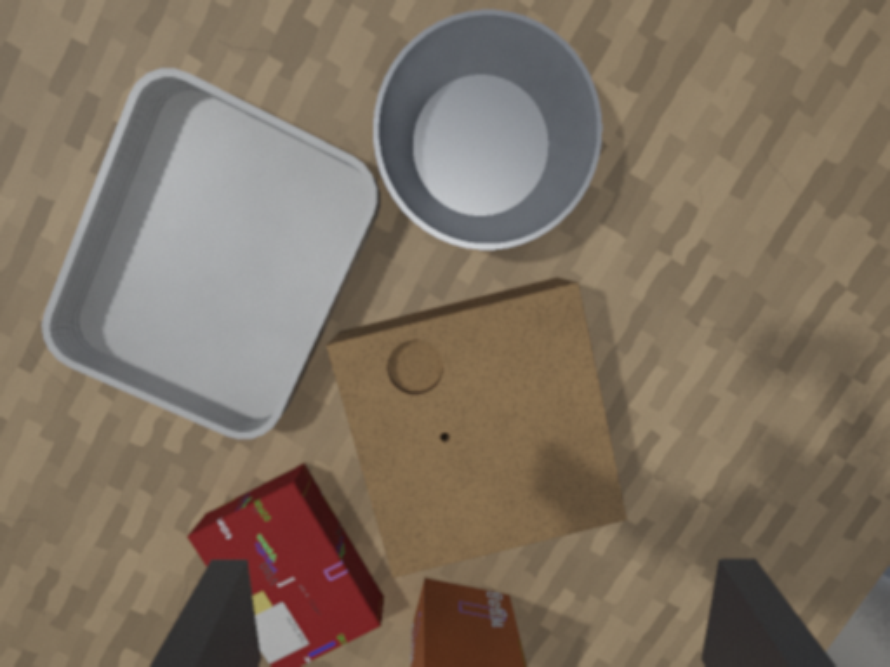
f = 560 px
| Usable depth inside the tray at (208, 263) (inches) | 0.9 inches |
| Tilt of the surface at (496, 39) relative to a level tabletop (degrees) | 67 deg |
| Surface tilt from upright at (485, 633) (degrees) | 0 deg |
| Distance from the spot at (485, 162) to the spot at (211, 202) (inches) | 5.3 inches |
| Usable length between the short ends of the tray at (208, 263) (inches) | 5.4 inches |
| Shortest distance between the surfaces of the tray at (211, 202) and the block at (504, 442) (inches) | 0.3 inches |
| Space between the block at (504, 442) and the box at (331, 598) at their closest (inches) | 0.9 inches |
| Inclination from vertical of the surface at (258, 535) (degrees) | 90 deg |
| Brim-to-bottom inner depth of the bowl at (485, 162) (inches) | 1.3 inches |
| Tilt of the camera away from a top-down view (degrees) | 9 deg |
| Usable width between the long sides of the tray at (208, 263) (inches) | 4.3 inches |
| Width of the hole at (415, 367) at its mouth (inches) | 1.0 inches |
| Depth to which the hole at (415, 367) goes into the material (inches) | 0.3 inches |
